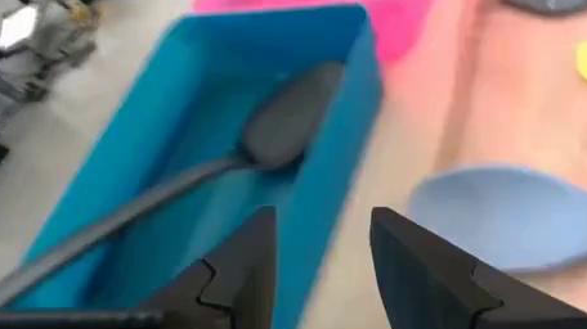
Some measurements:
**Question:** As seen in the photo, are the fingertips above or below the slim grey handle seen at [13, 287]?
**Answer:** above

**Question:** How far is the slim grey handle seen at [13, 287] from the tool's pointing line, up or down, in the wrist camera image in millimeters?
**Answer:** down: 108

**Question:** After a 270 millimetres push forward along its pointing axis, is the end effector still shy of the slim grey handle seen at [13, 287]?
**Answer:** nope

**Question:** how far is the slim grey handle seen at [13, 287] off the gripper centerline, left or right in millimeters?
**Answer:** left: 177

